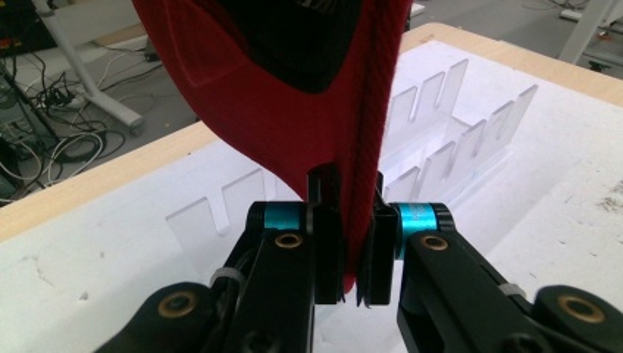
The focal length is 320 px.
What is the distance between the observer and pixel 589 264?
22.4 centimetres

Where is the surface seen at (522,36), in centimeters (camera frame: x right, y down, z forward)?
(134.1, -89.5, 201.2)

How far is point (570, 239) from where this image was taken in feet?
0.780

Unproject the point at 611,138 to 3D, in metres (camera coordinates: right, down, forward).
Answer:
(0.298, -0.037, 0.314)

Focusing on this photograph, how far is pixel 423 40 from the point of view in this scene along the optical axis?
0.528 meters

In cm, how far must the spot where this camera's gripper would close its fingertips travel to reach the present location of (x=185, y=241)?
12.5

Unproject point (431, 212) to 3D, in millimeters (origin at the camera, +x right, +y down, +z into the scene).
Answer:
(31, 9, 83)

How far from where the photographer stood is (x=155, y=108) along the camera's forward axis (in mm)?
1537

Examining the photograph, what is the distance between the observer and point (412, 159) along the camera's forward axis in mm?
308

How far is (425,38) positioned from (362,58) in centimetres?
54.5

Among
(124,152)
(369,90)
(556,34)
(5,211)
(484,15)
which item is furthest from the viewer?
(484,15)

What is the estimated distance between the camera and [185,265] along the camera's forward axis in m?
0.235

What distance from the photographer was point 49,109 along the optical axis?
1481 millimetres

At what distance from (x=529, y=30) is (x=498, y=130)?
94.59 inches

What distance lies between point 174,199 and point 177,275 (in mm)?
76

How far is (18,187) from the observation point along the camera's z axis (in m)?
1.192

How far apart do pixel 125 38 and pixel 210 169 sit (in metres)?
2.301

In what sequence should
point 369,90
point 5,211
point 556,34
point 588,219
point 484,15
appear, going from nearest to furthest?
1. point 369,90
2. point 588,219
3. point 5,211
4. point 556,34
5. point 484,15

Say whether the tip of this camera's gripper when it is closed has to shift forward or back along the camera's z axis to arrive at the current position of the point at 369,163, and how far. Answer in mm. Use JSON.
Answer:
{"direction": "back", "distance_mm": 42}

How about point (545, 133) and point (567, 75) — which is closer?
point (545, 133)

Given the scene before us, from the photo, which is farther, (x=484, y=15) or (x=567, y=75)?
(x=484, y=15)

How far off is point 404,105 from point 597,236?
176mm

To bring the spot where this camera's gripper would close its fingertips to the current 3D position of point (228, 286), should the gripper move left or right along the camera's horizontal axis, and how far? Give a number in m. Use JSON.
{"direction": "left", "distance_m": 0.027}

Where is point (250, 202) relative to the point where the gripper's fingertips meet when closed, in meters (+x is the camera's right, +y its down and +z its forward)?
(-0.051, 0.010, 0.101)

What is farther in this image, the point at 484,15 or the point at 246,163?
the point at 484,15

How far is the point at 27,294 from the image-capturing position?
0.731 feet

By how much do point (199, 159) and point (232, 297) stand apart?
0.896 ft
